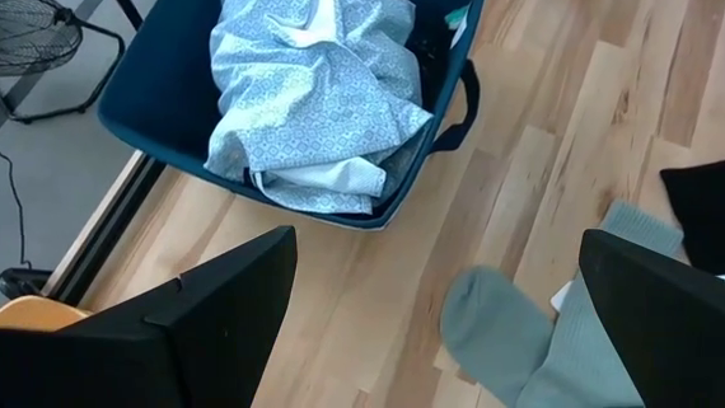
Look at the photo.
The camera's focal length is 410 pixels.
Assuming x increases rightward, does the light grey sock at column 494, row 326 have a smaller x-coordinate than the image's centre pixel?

no

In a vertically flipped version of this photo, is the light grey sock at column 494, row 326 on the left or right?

right

